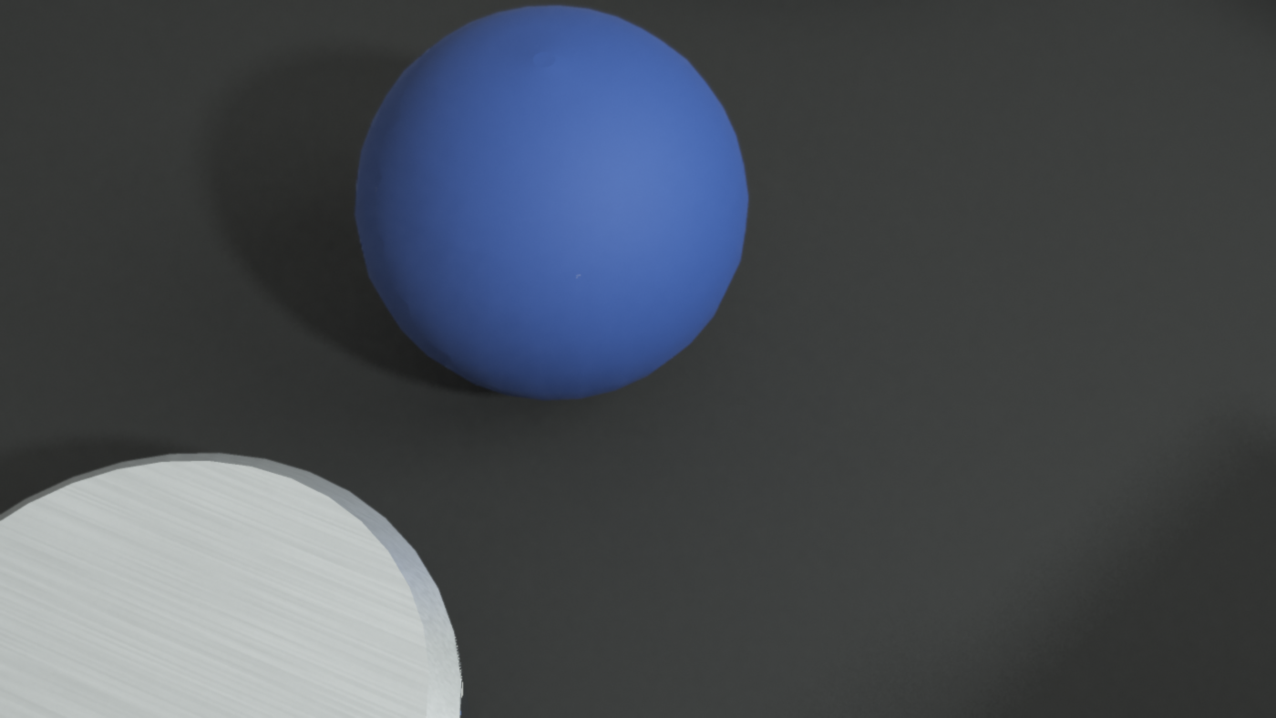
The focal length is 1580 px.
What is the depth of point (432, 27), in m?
0.346
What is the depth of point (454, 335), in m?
0.251
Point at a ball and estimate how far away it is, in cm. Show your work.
Pixel: (551, 202)
Edge pixels: (375, 115), (726, 290)
Span in the image = √((726 − 375)² + (290 − 115)²) = 392 px
Real span ≈ 6.4 cm
Depth = focal length × real span ÷ span in the image = 1580 × 6.4 ÷ 392 = 25.8 cm
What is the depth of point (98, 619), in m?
0.221
